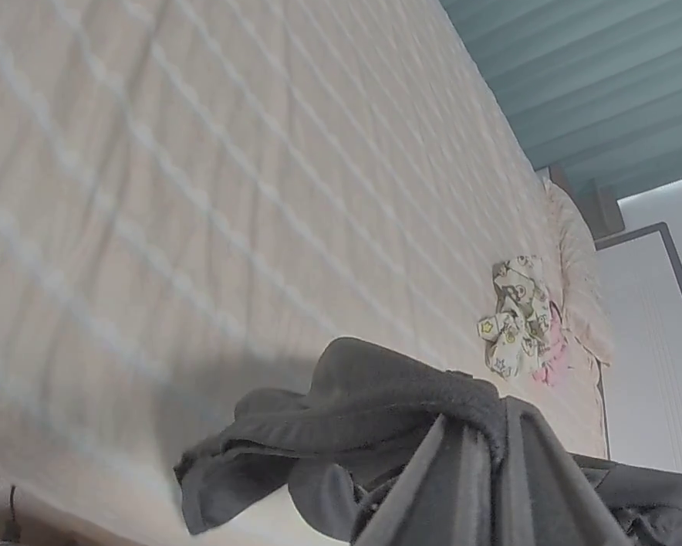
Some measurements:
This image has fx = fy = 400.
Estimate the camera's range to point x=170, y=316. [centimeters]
36.1
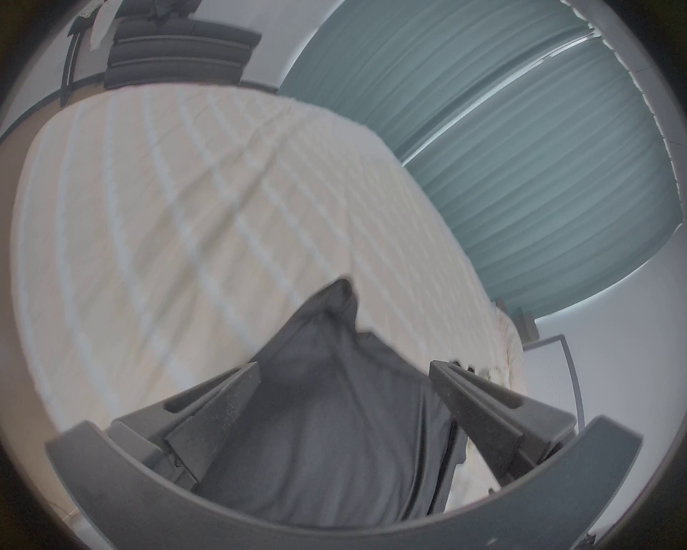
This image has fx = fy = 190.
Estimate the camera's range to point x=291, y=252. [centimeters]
25.4
